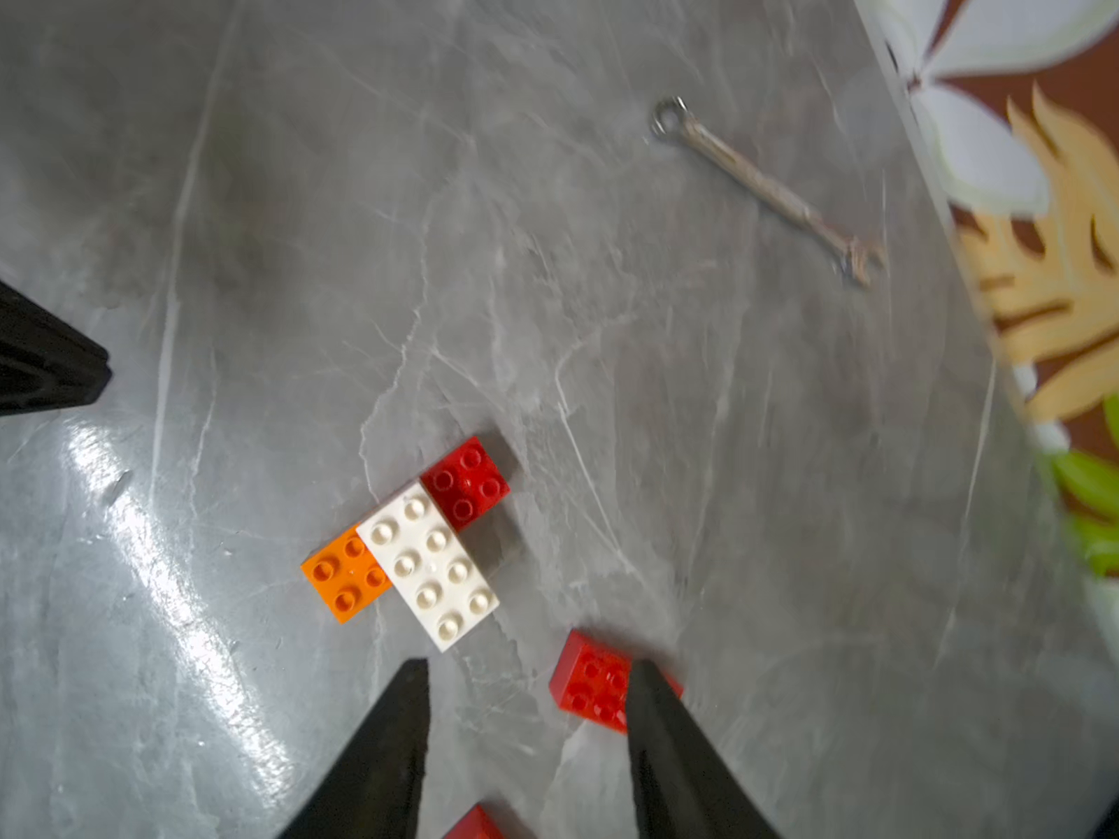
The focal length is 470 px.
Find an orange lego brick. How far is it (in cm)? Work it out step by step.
Pixel: (343, 572)
Opposite edges: (325, 546), (367, 605)
Span in the image = √((367 − 325)² + (605 − 546)²) = 72 px
Actual span ≈ 3.2 cm
Depth = focal length × actual span ÷ span in the image = 470 × 3.2 ÷ 72 = 20.9 cm
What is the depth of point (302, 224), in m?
0.231
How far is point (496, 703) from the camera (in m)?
0.249
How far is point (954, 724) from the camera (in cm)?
32.0
